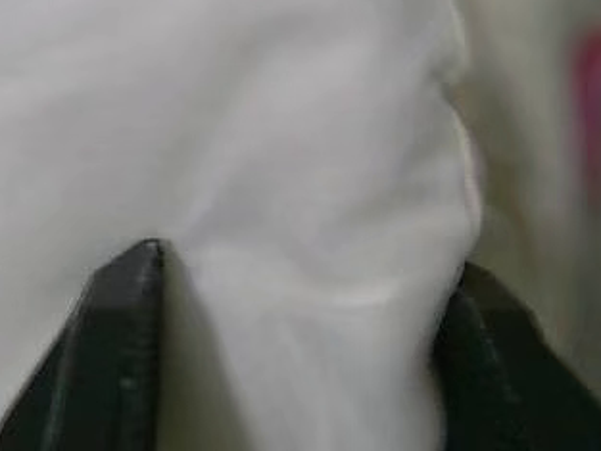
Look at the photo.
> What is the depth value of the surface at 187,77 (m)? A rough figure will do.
0.10 m
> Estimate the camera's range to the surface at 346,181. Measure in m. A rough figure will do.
0.09 m
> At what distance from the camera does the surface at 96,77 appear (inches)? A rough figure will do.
4 in
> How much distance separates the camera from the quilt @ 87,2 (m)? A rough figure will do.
0.11 m
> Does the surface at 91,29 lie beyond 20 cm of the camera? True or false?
false
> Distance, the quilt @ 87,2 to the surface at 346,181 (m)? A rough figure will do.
0.05 m
